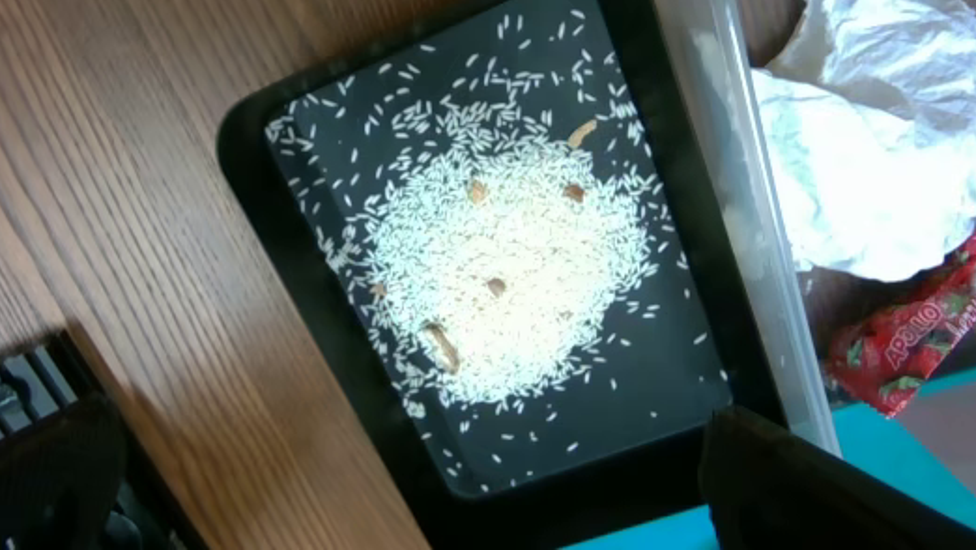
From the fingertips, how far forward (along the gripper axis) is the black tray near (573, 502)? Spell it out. six inches
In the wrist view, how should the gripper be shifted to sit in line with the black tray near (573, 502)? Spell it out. right three inches; down nine inches
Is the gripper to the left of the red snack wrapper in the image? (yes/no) yes
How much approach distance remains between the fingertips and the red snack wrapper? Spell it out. six inches
